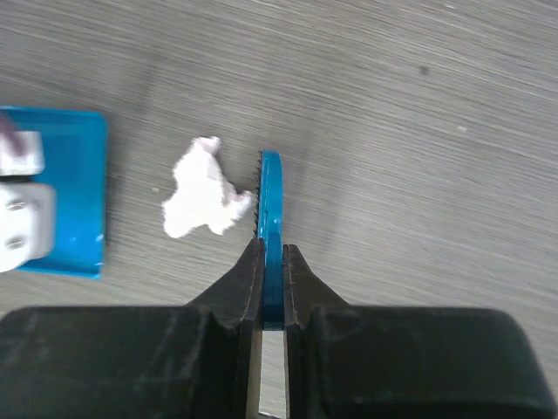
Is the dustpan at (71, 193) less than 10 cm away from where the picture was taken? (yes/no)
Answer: no
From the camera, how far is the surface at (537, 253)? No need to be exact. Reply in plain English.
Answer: Looks like 28 cm.
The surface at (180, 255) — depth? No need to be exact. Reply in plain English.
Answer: Estimated at 28 cm.
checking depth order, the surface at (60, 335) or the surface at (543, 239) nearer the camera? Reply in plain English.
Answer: The surface at (60, 335), I think.
